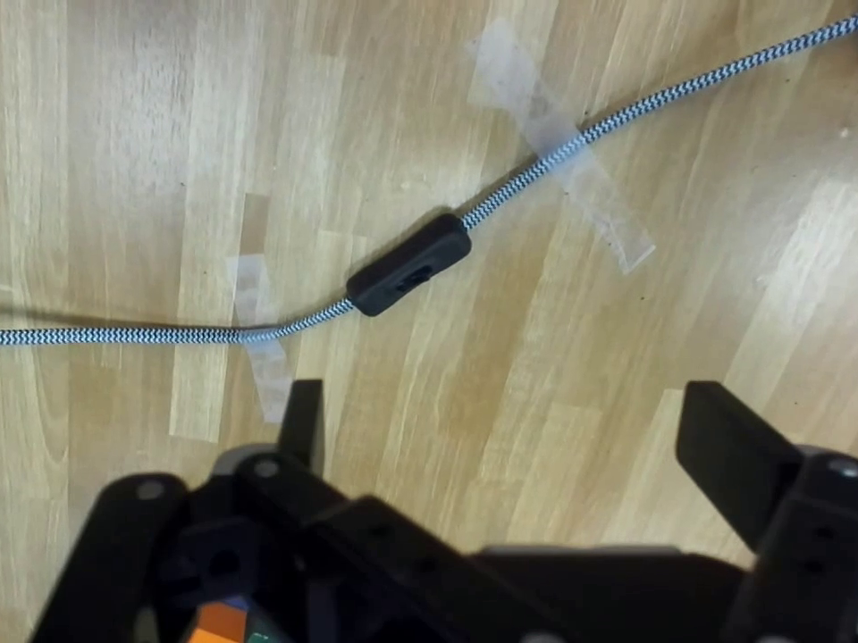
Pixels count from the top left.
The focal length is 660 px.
How long is the black inline switch at pixel (x=436, y=246) at its longest point, in inches? No need to be exact.
2 in
How much distance separates the camera from the black inline switch at pixel (x=436, y=246), in inches? No need to be exact.
11 in
